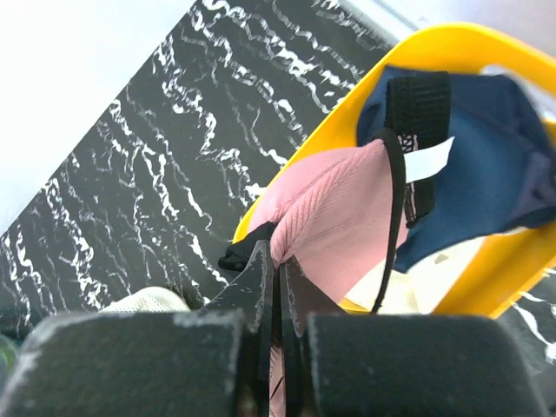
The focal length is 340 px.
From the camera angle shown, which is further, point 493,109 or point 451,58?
point 451,58

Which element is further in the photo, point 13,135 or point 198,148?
point 13,135

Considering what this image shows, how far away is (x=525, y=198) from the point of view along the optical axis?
27.3 centimetres

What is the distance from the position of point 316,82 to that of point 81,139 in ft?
1.56

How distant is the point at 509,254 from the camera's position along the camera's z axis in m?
0.32

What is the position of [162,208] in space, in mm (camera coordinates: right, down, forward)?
(-191, -7, 544)

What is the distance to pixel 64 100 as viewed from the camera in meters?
0.58

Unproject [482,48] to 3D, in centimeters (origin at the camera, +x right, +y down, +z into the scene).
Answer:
(17.3, -14.1, 28.9)

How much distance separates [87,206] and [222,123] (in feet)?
1.01

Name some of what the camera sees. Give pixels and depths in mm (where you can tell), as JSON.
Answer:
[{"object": "dark blue cloth", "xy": [486, 166], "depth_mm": 268}, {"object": "bra", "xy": [339, 218]}]

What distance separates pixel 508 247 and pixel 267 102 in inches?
13.84

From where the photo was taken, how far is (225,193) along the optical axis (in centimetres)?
49.9

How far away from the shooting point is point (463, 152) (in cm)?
27.5

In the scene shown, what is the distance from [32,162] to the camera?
63.1 centimetres

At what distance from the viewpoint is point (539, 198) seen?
278mm

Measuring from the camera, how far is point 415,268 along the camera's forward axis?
12.03 inches

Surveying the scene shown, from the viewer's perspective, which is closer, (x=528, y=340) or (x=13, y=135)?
(x=528, y=340)

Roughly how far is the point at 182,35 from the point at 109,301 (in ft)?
1.53
